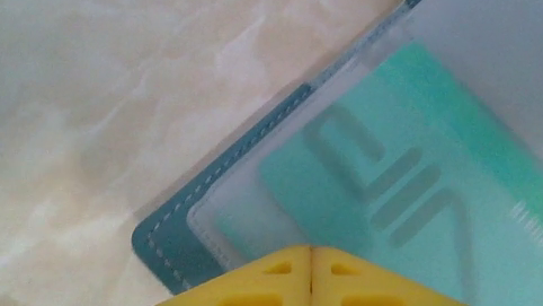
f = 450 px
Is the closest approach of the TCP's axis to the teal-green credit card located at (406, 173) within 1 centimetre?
no

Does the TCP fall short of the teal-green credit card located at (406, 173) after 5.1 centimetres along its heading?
no

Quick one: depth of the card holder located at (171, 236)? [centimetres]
10.3

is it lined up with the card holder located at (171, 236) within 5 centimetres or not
yes

